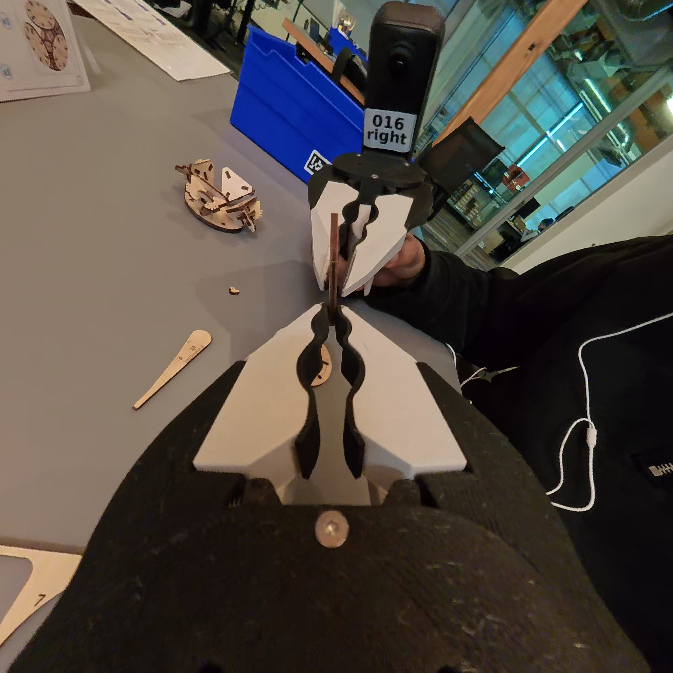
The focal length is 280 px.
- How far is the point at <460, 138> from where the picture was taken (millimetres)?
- The camera is 2080 mm from the point at <460, 138>.
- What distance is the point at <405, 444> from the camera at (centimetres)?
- Depth: 6.9 cm.
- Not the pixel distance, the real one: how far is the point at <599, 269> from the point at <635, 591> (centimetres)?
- 28.5 cm or so.
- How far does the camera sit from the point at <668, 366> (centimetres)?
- 22.0 cm.
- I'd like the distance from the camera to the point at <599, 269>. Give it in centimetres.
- That's 30.8 cm.
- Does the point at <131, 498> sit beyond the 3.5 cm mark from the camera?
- Yes
